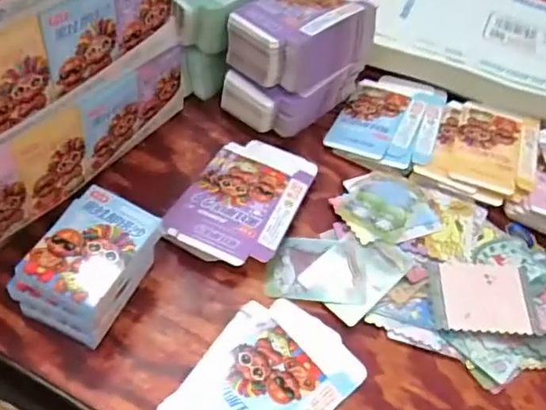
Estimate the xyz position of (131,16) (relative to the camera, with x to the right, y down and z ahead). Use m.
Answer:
(-0.114, -0.152, 0.415)

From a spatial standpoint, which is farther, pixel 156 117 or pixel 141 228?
pixel 156 117

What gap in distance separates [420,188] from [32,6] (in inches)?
14.99

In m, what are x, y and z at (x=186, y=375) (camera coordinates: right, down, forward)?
(-0.067, 0.132, 0.399)

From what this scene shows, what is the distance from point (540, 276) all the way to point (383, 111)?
0.23 metres

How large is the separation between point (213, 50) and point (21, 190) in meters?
0.24

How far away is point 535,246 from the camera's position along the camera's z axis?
0.52 meters

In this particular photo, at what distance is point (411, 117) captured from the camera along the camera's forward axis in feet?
1.93

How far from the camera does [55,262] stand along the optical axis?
36.5 cm

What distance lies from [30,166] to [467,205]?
1.333ft

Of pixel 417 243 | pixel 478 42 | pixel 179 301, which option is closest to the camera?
pixel 179 301

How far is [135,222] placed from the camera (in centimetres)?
39.8

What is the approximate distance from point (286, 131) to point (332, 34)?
106 millimetres

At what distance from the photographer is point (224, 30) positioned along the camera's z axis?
20.75 inches

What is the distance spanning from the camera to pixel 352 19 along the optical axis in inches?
20.76

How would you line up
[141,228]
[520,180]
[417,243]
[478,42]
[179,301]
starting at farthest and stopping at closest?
[478,42] > [520,180] > [417,243] > [179,301] > [141,228]

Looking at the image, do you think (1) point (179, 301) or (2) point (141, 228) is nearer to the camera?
(2) point (141, 228)

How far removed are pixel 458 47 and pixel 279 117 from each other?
0.24 metres

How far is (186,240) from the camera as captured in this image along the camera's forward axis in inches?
17.62

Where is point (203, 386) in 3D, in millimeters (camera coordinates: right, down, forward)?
(-52, 137, 392)

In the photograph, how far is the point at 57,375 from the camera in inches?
15.07

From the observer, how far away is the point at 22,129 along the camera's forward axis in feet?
1.25
